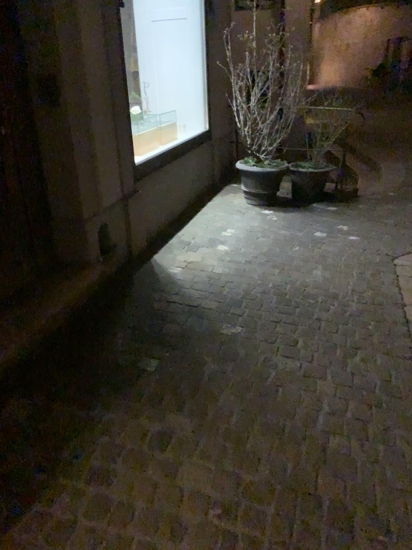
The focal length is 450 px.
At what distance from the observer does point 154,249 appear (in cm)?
366

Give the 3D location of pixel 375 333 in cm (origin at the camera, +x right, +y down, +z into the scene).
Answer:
(95, 36, 253)

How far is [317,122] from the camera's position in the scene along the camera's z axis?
15.2ft

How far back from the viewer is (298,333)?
8.21ft

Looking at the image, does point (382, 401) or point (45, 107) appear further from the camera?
point (45, 107)

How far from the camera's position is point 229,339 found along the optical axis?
2422 mm

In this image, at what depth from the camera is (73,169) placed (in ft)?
8.75

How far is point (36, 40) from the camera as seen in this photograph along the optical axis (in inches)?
94.4

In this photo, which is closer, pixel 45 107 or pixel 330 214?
pixel 45 107

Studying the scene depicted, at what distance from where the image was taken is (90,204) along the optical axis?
2771mm

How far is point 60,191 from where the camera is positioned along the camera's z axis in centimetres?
272

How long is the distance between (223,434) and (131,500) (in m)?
0.44

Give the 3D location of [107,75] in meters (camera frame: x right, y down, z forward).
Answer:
(-0.62, -1.23, 2.88)

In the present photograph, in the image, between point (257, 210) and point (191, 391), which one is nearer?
point (191, 391)

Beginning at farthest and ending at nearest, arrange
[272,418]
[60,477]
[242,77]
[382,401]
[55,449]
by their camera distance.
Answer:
[242,77]
[382,401]
[272,418]
[55,449]
[60,477]

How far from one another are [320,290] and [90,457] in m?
1.86

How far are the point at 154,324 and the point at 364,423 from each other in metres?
1.20

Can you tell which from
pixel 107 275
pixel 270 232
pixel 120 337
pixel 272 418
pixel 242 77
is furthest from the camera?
pixel 242 77

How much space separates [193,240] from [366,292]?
4.84 feet

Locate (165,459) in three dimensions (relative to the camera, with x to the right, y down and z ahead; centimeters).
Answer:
(-15, 70, 167)

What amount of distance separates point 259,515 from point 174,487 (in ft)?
0.99

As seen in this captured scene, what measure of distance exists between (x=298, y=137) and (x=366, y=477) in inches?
151

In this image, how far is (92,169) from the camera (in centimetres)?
276
